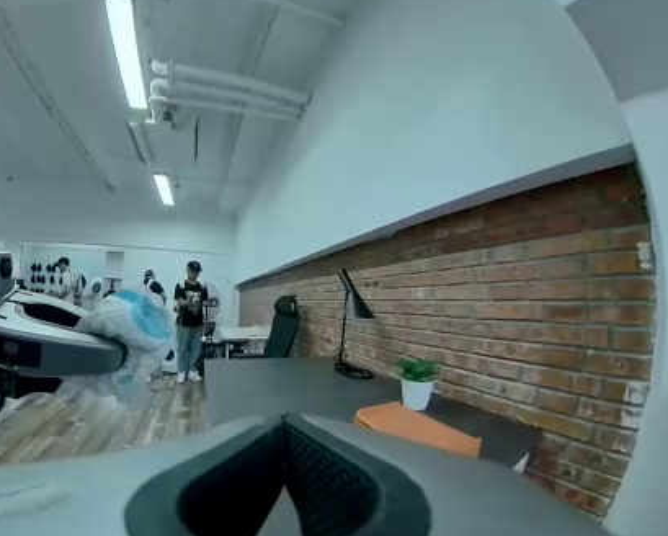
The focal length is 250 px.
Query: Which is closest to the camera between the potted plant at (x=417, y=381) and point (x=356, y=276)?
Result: potted plant at (x=417, y=381)
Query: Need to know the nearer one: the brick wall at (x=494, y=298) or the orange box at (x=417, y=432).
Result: orange box
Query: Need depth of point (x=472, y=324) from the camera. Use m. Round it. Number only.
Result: 0.8
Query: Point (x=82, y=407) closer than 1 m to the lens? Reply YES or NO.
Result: NO
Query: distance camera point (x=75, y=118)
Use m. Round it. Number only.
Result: 1.9
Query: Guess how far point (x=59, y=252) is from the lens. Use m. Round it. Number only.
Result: 3.3
